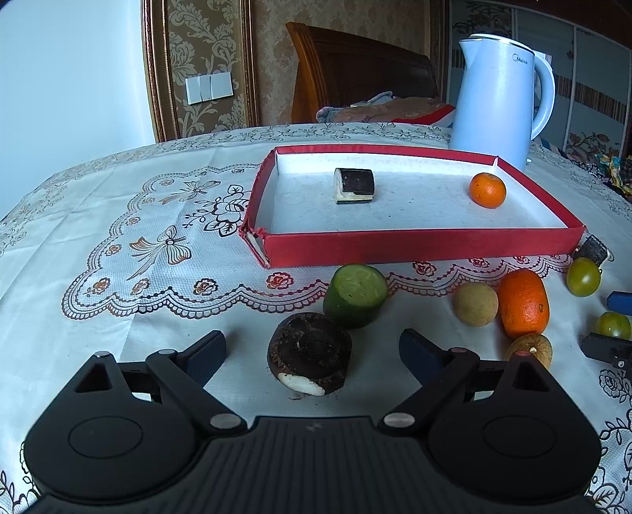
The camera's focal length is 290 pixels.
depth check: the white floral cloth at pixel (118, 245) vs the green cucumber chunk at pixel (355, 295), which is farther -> the white floral cloth
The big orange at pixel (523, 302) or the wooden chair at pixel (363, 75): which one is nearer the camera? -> the big orange
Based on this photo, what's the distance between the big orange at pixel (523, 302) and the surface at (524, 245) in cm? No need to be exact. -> 10 centimetres
